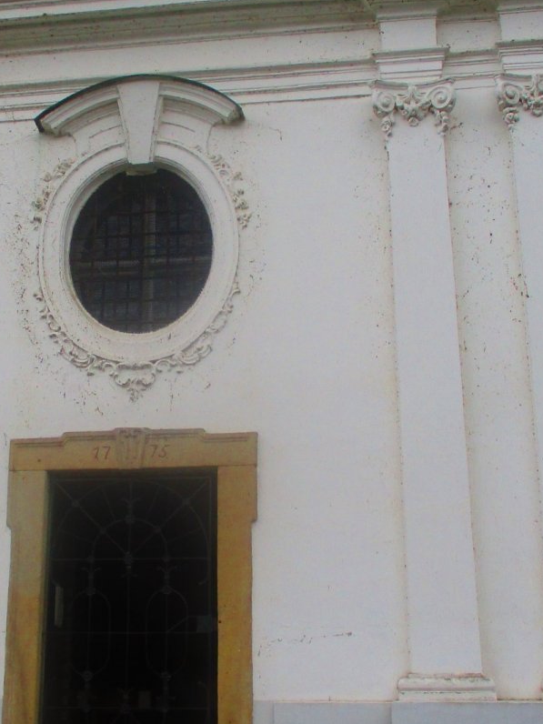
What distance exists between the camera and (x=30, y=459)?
24.5 feet

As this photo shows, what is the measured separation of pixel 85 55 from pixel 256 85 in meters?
1.38

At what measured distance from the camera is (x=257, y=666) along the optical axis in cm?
699

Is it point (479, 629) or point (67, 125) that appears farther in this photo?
point (67, 125)

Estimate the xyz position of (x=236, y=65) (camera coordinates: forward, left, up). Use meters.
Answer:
(8.19, 0.27, 2.19)

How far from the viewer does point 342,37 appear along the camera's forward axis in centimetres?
817

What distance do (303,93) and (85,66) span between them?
1.71 meters

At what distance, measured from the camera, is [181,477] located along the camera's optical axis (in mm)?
7518

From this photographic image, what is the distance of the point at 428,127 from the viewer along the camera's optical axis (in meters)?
7.82

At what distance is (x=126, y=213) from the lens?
8269mm

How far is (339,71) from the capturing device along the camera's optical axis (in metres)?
8.09

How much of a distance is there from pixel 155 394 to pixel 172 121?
6.82ft

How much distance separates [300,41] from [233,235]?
157 cm

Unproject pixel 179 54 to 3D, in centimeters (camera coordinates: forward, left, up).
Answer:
(831, 70, 231)

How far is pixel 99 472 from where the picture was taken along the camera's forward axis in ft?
24.5

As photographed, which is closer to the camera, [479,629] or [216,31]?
[479,629]

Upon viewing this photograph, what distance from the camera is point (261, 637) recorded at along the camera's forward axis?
7.04m

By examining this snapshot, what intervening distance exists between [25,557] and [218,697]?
5.15 ft

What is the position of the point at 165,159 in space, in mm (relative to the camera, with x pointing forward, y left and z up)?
(8096, 778, 1485)

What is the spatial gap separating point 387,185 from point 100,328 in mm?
2246
